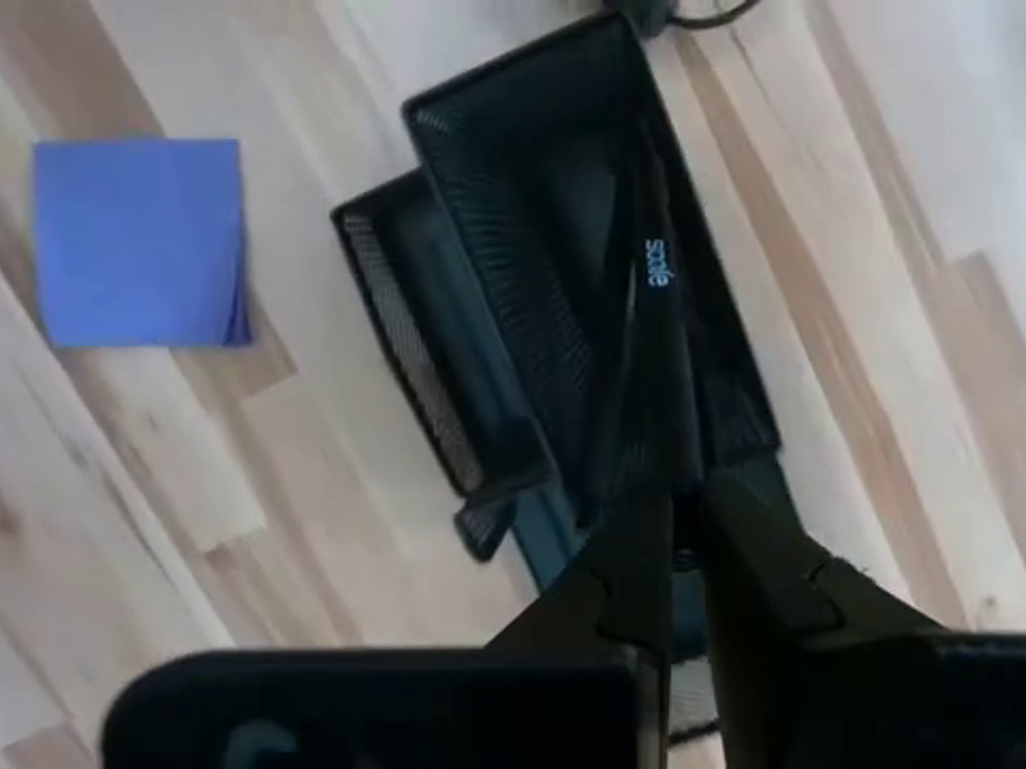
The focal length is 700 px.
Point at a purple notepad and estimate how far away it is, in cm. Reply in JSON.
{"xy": [140, 231], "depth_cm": 25.7}
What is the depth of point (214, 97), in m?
0.247
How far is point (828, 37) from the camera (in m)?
0.228
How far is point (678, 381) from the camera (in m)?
0.120
